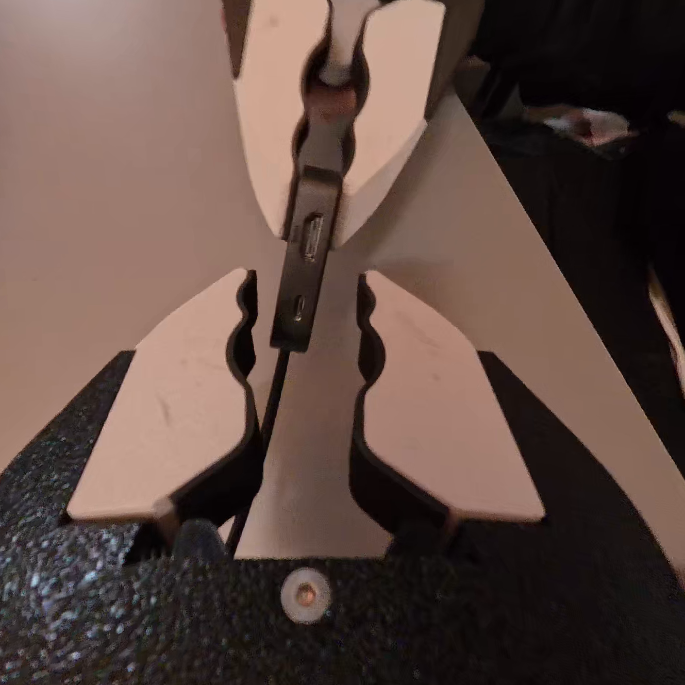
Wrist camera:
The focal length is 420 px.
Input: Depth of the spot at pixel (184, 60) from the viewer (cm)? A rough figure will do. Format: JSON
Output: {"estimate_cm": 27}
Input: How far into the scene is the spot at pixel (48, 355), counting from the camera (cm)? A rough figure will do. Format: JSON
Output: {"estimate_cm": 23}
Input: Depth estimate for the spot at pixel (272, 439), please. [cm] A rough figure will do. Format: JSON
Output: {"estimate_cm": 23}
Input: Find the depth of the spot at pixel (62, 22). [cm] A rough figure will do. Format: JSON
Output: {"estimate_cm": 27}
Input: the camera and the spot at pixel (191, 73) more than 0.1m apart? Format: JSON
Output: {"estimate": true}
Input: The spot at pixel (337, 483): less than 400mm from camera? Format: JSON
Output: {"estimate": true}
